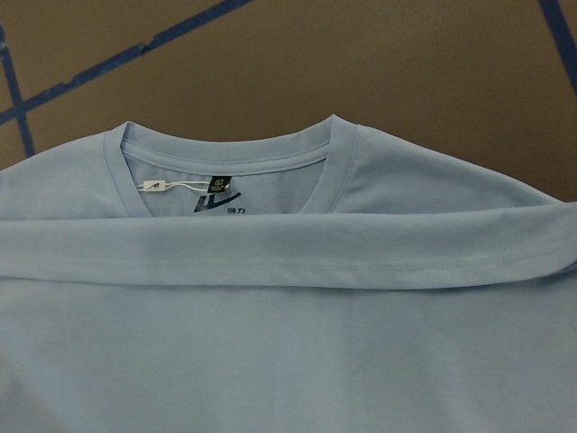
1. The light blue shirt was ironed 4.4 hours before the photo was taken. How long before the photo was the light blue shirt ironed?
4.4 hours
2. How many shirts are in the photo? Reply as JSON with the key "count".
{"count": 1}
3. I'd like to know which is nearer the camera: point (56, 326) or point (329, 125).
point (329, 125)
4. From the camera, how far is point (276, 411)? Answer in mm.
283
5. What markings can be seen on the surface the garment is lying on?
The surface is marked with straight strips of blue tape.
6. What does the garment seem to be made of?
Soft knit fabric, likely cotton
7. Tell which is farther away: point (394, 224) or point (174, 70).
point (174, 70)
